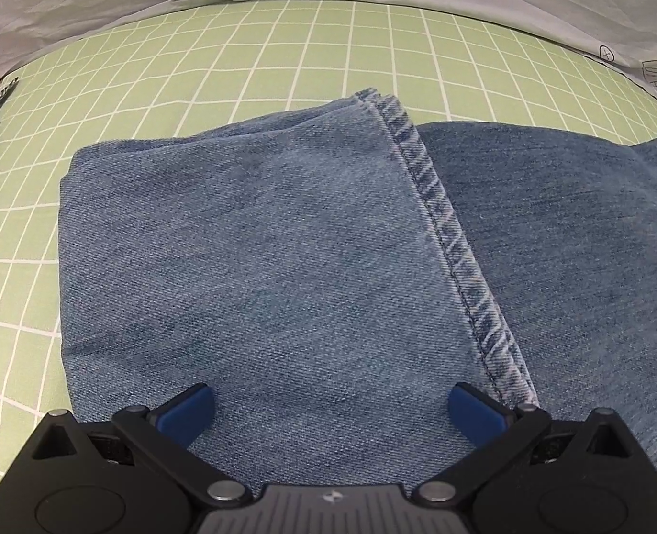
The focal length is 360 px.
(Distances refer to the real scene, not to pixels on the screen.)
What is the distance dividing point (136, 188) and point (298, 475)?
0.155m

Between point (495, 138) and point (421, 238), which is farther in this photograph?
point (495, 138)

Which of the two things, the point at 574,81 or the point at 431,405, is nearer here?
the point at 431,405

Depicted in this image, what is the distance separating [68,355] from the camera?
13.6cm

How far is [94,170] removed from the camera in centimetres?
15.5

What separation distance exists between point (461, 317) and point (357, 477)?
0.083m

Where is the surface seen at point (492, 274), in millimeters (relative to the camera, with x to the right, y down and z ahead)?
(81, 2, 164)

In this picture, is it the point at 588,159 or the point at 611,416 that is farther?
the point at 588,159

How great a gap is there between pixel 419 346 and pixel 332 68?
9.34 inches

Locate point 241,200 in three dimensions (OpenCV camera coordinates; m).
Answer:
(-0.043, -0.033, 0.171)

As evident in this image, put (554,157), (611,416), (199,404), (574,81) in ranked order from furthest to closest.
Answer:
(574,81) > (554,157) > (199,404) > (611,416)

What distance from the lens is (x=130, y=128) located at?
0.792ft

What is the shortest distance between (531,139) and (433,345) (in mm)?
162

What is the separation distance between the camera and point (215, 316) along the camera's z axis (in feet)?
0.484

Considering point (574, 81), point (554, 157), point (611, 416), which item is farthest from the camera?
point (574, 81)

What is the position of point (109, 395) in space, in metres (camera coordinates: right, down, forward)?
(-0.100, 0.056, 0.133)

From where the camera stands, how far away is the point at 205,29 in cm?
31.6

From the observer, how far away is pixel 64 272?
14.2 cm

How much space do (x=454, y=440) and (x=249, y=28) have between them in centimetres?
39.4

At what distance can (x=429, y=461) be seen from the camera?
131 millimetres

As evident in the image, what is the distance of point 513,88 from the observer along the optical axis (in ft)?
0.884

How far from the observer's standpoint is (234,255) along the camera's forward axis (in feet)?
0.539

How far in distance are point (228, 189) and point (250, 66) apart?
0.173 m
